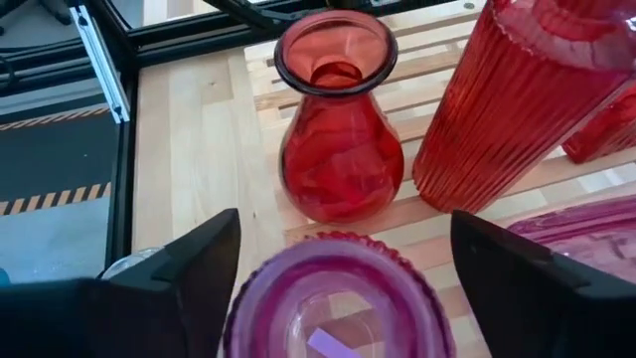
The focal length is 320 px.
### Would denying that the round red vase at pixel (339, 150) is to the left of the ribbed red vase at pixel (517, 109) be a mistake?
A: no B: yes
B

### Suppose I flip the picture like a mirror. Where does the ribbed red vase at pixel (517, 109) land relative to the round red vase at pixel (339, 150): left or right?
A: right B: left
B

